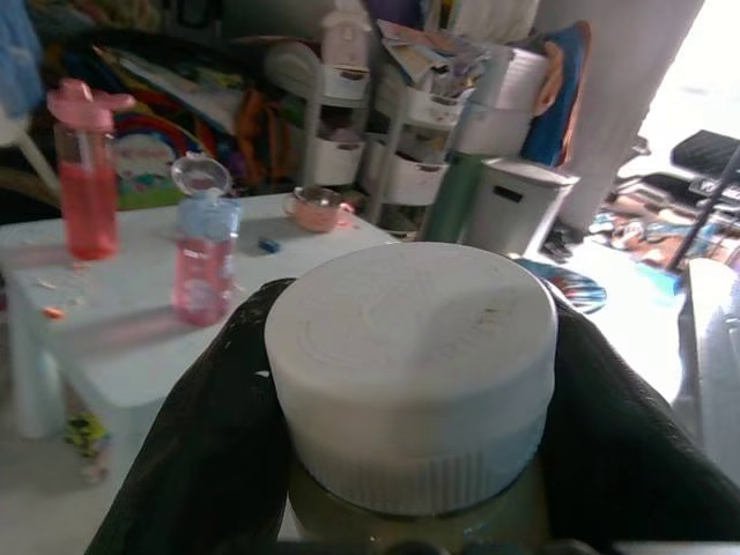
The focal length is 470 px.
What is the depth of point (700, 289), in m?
0.57
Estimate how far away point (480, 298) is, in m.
0.07
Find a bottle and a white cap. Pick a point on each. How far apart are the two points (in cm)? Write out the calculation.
Bottle: pixel (83, 130), depth ≈ 68.9 cm
White cap: pixel (412, 352), depth ≈ 5.8 cm
Gap in the image plane ≈ 48.2 cm
Depth gap = 68.9 - 5.8 = 63.1 cm
Total distance = sqrt(gap in the image plane^2 + depth gap^2) = sqrt(48.2^2 + 63.1^2) = 79.4 cm
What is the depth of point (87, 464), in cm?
94.1
